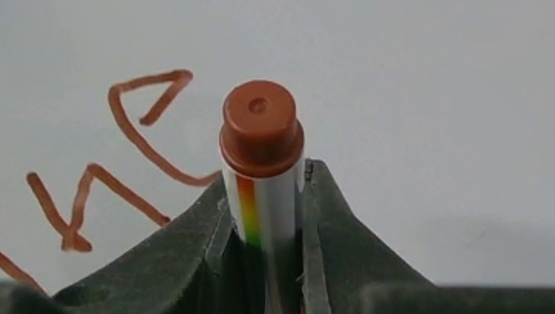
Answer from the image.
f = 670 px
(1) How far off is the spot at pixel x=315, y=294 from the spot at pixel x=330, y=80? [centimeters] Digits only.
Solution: 13.6
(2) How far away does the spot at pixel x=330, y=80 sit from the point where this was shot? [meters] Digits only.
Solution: 0.207
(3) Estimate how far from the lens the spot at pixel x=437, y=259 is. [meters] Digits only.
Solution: 0.216
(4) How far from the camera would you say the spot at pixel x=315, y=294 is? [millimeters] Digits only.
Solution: 78
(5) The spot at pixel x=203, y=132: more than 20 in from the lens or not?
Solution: no
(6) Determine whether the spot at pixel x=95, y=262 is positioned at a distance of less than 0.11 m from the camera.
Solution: no
